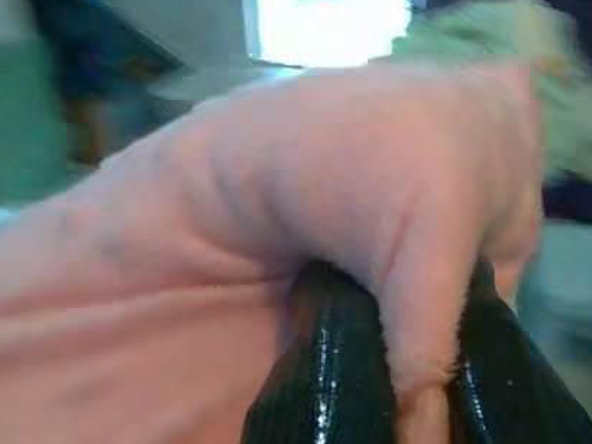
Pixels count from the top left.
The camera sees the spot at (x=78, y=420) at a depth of 10cm.
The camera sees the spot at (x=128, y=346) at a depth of 11cm.
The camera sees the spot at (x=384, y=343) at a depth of 7cm.
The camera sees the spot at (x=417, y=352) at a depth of 7cm.
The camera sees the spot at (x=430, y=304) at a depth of 7cm.
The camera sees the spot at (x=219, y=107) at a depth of 11cm.
